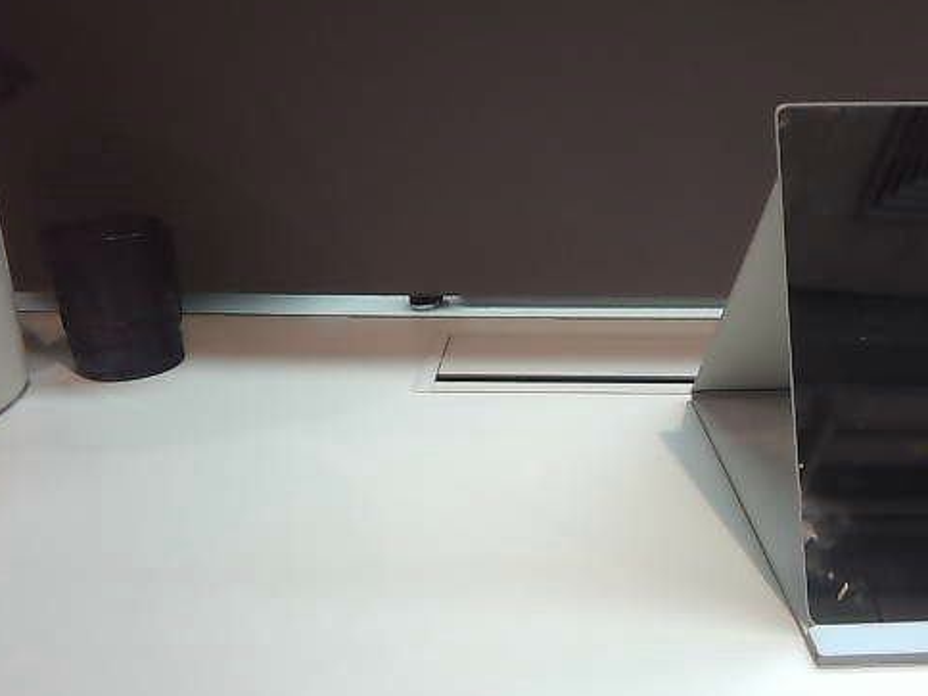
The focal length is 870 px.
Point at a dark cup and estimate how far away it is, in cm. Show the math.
Location: (114, 296)
Edges: (104, 216), (126, 380)
Size in the image = √((126 - 104)² + (380 - 216)²) = 165 px
Real size ≈ 11.0 cm
Distance = focal length × real size / size in the image = 870 × 11.0 / 165 = 58.0 cm
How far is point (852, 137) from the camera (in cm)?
36.2
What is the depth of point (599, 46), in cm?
60.5
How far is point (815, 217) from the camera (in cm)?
37.1
